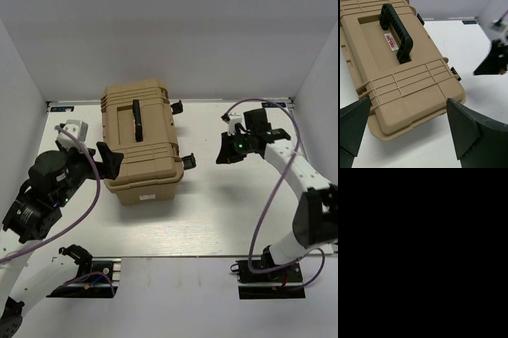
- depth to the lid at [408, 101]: 11.1 inches
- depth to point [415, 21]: 15.4 inches
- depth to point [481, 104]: 24.1 inches
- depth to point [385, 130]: 9.9 inches
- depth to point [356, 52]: 11.9 inches
